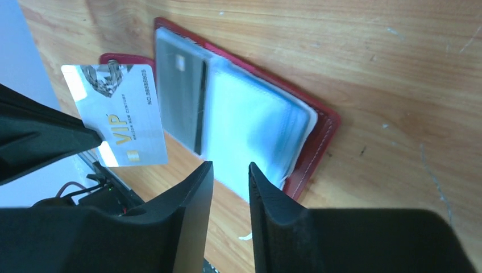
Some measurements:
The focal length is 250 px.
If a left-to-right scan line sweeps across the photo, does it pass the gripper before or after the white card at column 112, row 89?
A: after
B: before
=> A: after
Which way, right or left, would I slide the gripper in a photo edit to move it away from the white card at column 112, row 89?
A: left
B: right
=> B: right
